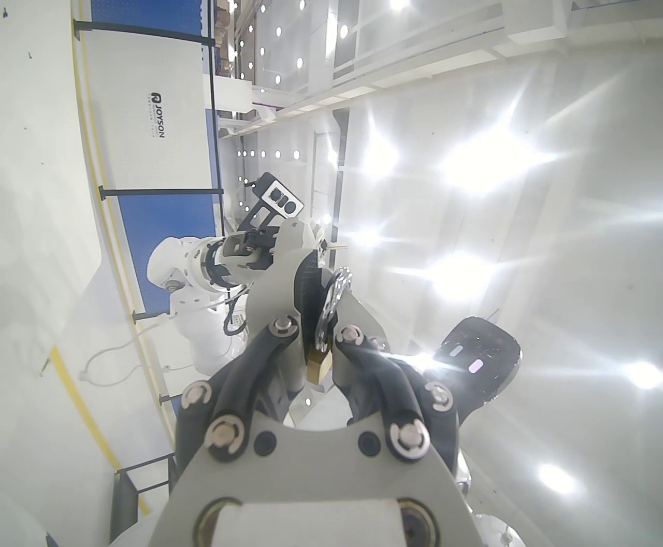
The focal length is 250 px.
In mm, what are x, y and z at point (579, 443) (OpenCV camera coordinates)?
(3308, 2181, 2817)

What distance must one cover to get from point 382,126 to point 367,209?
1.660 meters

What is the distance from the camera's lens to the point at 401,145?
15.225 feet

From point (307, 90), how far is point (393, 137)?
333.9 cm

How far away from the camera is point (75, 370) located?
159.8 centimetres

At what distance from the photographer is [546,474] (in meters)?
3.121

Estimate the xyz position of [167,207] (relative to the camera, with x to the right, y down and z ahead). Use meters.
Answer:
(-1.714, -0.727, 2.683)

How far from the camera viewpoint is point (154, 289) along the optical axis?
3.062 meters

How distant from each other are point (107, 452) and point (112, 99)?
3.008m

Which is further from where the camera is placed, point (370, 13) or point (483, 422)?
point (370, 13)

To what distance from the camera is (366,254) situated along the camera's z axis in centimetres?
572.1

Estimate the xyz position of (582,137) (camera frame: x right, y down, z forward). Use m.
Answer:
(3.008, -1.569, 2.570)

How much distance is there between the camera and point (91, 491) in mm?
1402

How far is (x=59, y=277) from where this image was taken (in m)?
0.358

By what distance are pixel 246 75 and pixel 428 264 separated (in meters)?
8.983

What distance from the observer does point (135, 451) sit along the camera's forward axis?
2.354 metres

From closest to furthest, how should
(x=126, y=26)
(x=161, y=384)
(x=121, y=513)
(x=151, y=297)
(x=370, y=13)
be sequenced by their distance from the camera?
1. (x=121, y=513)
2. (x=126, y=26)
3. (x=151, y=297)
4. (x=161, y=384)
5. (x=370, y=13)

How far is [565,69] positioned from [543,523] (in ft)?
20.047

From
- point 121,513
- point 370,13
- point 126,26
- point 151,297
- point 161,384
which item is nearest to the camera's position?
point 121,513

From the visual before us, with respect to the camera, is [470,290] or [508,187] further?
[470,290]

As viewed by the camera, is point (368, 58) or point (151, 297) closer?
point (151, 297)

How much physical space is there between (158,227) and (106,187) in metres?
0.598

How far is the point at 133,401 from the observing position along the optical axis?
8.594 feet
